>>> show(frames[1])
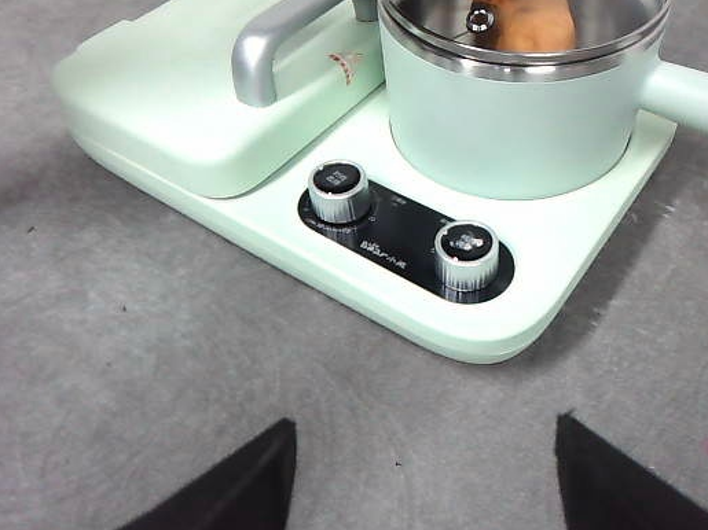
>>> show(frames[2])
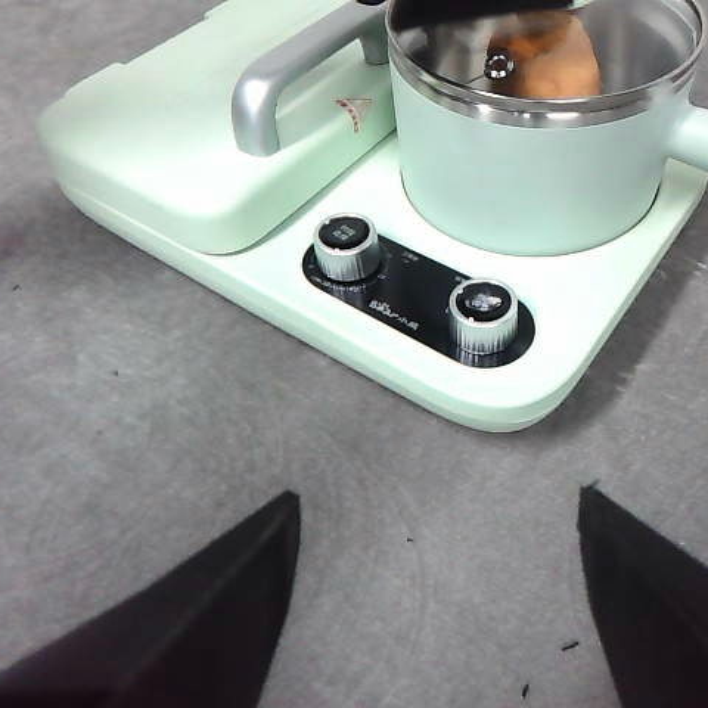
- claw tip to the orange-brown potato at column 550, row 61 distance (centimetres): 27.8
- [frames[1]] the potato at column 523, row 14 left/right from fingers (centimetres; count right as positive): 5.3
